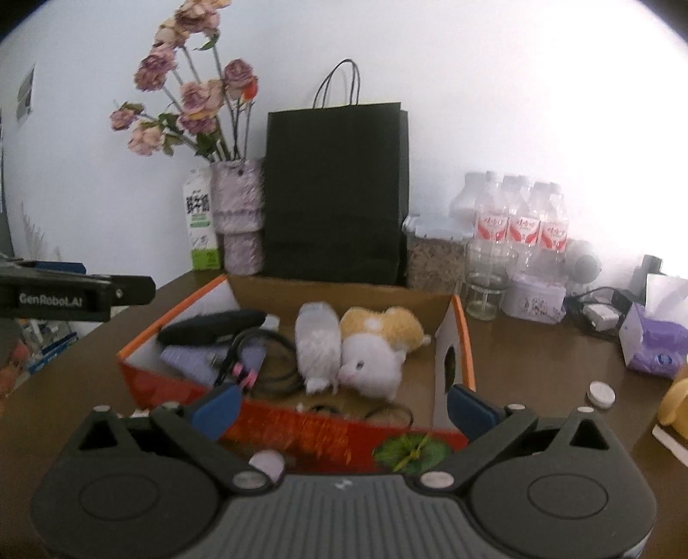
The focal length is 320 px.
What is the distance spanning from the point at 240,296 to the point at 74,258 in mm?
1259

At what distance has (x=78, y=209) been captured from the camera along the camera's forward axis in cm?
92.0

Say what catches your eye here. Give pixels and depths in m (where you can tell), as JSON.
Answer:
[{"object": "orange-rimmed cardboard box", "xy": [462, 340], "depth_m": 0.294}, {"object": "purple tissue pack", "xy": [654, 340]}, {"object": "black pouch", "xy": [211, 329], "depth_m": 0.312}, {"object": "coiled black cable", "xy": [267, 361]}, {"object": "small white cap", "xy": [601, 394], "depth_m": 0.287}]

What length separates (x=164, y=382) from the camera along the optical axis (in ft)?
0.799

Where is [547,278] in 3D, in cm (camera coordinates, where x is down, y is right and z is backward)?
(-5.6, 35.9, -48.2)

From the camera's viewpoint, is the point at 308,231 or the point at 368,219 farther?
the point at 308,231

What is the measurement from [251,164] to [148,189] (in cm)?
47.2

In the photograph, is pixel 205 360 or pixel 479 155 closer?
pixel 205 360

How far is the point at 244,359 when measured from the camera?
32.7 cm

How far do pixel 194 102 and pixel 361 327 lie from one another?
0.458m

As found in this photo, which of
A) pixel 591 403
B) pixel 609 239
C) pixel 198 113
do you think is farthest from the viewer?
pixel 609 239

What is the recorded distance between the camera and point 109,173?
79.5 cm

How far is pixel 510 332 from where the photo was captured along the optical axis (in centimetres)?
44.2

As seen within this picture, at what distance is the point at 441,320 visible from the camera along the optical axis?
0.405 meters

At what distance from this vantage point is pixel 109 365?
36.1 centimetres

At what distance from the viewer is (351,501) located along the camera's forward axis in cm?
5.0

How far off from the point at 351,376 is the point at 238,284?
247 millimetres

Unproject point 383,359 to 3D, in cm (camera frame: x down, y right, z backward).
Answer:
(4.9, 3.8, -31.0)
